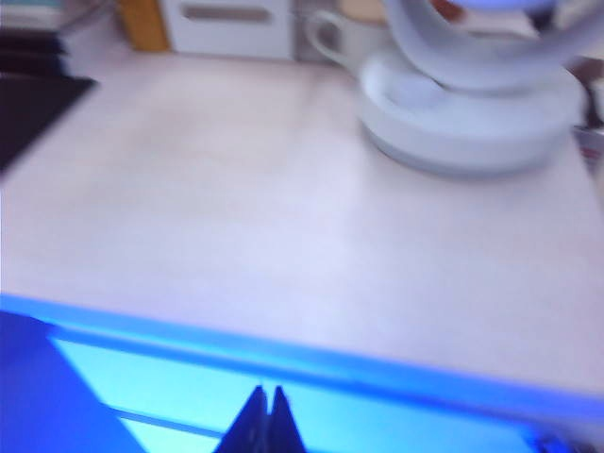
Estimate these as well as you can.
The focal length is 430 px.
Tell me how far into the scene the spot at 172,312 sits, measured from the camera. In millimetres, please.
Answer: The camera is 288 millimetres from the spot at 172,312.
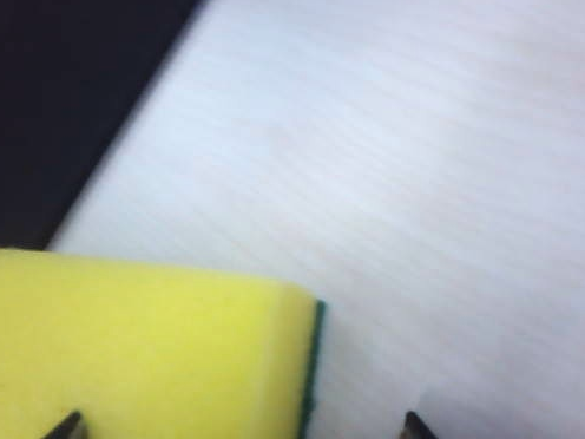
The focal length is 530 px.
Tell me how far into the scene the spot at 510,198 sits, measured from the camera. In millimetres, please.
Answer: The camera is 108 millimetres from the spot at 510,198.
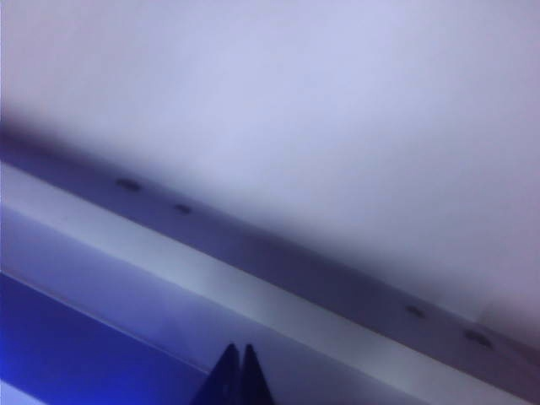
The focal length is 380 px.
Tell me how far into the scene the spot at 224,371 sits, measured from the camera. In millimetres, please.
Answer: The camera is 84 millimetres from the spot at 224,371.
